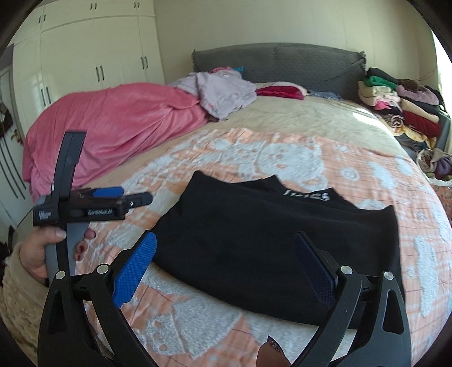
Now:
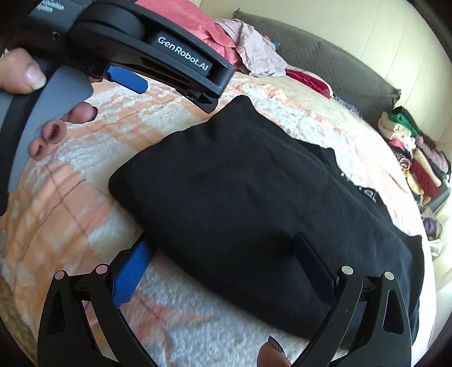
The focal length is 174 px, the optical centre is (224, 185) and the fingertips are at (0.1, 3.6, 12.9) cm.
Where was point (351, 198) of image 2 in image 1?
[289, 215]
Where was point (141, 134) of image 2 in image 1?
[148, 218]
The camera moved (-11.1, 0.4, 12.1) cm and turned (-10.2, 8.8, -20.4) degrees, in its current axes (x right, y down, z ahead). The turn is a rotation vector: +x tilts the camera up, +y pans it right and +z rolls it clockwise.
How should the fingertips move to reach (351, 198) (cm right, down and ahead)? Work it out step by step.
Match in image 1: (289, 215)
Lens distortion: too large to triangulate
Depth by eye ≈ 16.1 cm
Right of the camera ≈ 14.6 cm
Down from the camera ≈ 1.5 cm
From the fingertips = (right, down, depth) − fingertips = (14.6, 1.5, 16.1) − (0.1, 3.6, 12.9) = (14.5, -2.1, 3.2) cm
Is that point where the fingertips would close? no
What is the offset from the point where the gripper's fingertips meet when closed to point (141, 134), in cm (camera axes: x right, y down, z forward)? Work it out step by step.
Match in image 1: (148, 218)
Lens distortion: too large to triangulate
Depth by eye ≈ 17.9 cm
Right of the camera ≈ -9.6 cm
Down from the camera ≈ -5.9 cm
From the fingertips = (right, down, depth) − fingertips = (-9.6, -5.9, 17.9) − (0.1, 3.6, 12.9) = (-9.7, -9.5, 5.0) cm
Is that point where the fingertips would close? no
